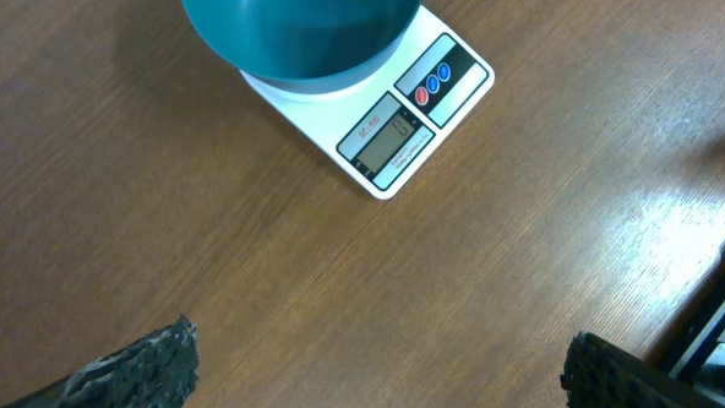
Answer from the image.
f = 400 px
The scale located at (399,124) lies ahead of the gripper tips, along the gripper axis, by 0.263 m.
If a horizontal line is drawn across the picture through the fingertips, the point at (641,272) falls above it.
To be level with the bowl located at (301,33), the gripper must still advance 0.284 m.
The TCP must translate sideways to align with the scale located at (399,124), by 0.011 m to the right.
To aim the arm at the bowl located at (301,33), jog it 0.070 m to the left and 0.059 m up.
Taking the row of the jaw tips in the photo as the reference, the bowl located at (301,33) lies above it.
